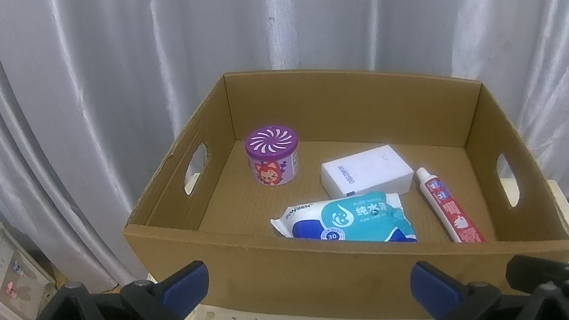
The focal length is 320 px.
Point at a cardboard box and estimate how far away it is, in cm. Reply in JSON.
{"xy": [447, 126], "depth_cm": 42.0}
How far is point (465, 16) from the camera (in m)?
0.409
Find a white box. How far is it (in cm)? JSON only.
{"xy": [379, 169], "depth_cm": 37.0}
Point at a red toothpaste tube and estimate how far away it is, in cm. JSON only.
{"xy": [457, 223], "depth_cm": 33.4}
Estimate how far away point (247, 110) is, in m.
0.411
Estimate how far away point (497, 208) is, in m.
0.340
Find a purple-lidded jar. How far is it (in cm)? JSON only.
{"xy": [269, 146], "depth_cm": 37.3}
